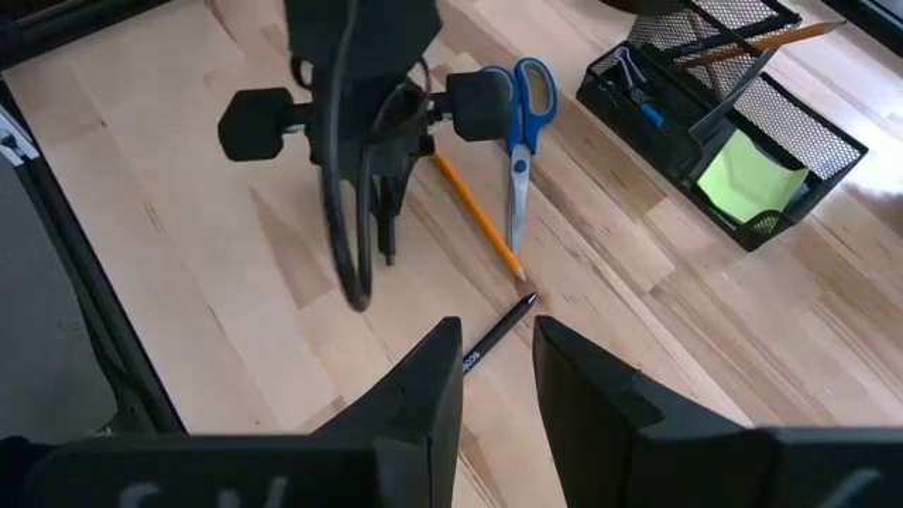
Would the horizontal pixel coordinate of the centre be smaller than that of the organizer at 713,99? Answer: yes
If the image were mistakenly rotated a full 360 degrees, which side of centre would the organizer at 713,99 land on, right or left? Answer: right
